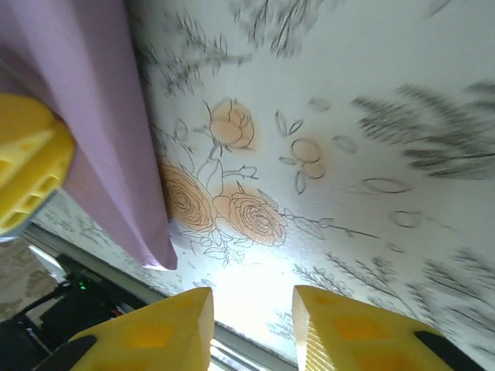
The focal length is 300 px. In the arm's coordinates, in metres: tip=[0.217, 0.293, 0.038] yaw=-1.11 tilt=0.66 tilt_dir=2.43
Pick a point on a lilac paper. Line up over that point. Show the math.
Lilac paper: pixel (76, 42)
Spot straight below the gripper: (297, 241)
Gap right in the image ≈ -0.060 m
Gap up in the image ≈ 0.066 m
Image right, in the arm's axes = (cos(yaw), sin(yaw)) = (cos(-1.11), sin(-1.11)) = (0.445, -0.896)
Image up, in the arm's axes = (-sin(yaw), cos(yaw)) = (0.896, 0.445)
Move = gap right · image right + gap up · image up = -0.060 · (0.445, -0.896) + 0.066 · (0.896, 0.445) = (0.032, 0.083) m
Target = tip + move = (0.217, 0.293) + (0.032, 0.083) = (0.249, 0.376) m
Length of the move = √(0.032² + 0.083²) = 0.089 m
Already lined up (within 0.02 m)? 0.089 ≥ 0.02, so no
